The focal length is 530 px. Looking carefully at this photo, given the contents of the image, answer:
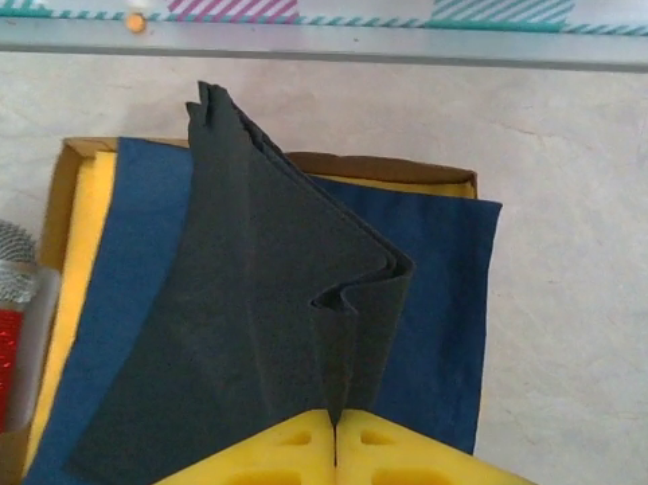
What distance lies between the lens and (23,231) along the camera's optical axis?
280 millimetres

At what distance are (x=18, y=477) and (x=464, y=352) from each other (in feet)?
0.715

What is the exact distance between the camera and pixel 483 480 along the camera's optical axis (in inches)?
2.60

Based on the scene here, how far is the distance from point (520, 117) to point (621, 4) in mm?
97

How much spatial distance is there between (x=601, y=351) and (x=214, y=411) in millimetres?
207

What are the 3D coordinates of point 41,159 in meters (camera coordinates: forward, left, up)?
(0.326, 0.175, 0.051)

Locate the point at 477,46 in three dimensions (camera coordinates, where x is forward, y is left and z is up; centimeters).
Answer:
(34.2, -10.1, 12.8)

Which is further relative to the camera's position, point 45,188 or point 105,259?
point 45,188

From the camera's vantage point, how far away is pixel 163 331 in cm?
25.9

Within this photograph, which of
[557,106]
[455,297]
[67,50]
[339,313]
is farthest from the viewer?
[67,50]

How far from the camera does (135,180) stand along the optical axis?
0.265 m

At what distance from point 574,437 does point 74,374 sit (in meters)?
0.258

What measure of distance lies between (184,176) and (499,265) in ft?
0.585

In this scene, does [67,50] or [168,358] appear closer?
[168,358]

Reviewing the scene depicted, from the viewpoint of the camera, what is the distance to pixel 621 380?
11.03 inches

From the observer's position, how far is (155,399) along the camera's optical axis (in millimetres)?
252

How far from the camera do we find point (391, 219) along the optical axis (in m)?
0.266

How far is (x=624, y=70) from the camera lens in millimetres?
331

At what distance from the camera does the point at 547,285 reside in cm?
29.4

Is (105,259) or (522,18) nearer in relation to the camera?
(105,259)

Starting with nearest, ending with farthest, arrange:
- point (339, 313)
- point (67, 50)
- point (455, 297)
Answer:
point (339, 313) < point (455, 297) < point (67, 50)

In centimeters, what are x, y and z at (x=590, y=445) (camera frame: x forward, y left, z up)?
(27.3, -14.0, -10.7)

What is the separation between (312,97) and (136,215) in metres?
0.131
